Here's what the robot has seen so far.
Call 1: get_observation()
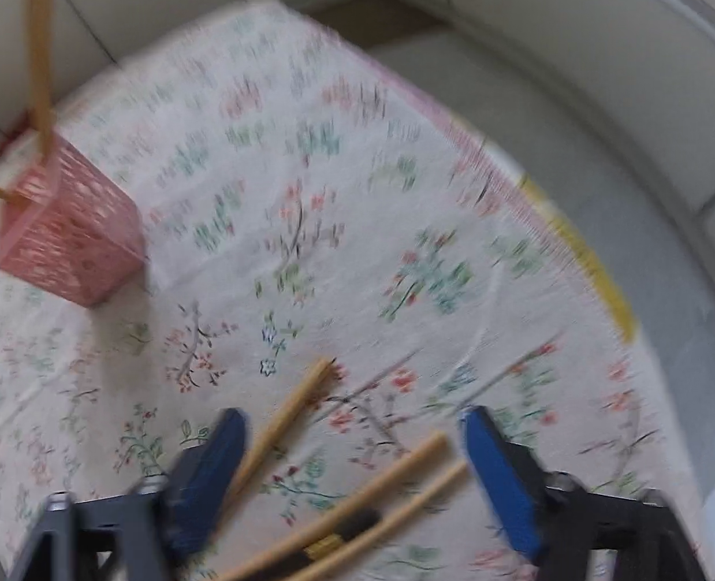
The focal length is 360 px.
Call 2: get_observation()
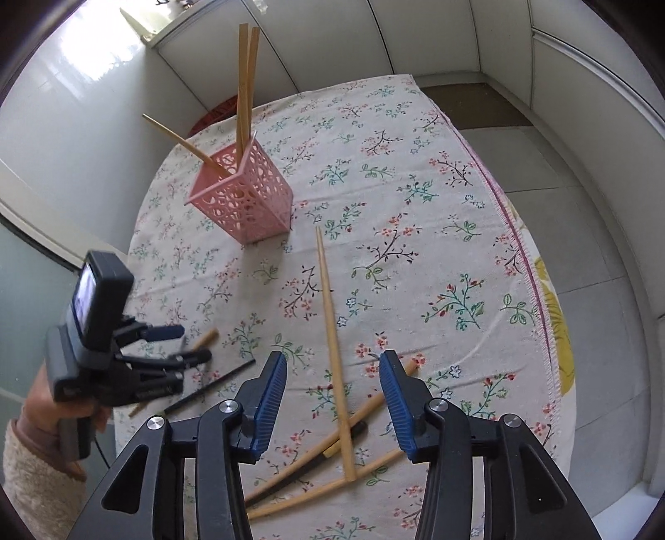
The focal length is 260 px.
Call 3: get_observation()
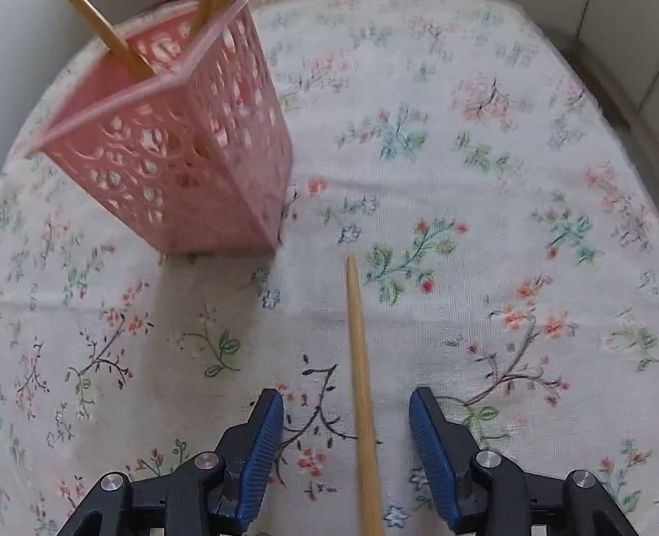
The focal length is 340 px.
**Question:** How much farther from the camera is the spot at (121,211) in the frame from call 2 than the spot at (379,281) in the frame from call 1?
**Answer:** 0.30 meters.

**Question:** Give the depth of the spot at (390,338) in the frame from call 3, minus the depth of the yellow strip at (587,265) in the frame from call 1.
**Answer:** -0.04 meters.

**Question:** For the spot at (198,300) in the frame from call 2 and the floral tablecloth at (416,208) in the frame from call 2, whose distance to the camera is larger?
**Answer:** The spot at (198,300) in the frame from call 2.

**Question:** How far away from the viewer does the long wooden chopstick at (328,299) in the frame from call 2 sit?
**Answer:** About 0.23 meters.

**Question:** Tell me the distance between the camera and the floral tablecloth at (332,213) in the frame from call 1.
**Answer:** About 0.20 meters.

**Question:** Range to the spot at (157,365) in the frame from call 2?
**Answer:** About 0.18 meters.

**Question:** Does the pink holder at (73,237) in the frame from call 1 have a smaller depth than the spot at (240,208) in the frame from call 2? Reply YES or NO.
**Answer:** YES.

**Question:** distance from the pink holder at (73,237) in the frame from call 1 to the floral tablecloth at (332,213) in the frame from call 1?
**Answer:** About 0.16 meters.

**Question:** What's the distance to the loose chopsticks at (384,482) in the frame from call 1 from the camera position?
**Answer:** About 0.15 meters.

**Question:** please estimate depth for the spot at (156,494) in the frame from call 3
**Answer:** About 0.06 meters.

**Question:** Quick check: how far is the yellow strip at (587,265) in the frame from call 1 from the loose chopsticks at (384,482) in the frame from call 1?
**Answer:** About 0.15 meters.

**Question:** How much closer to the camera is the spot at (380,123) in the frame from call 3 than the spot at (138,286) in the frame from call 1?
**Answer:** 0.03 meters.

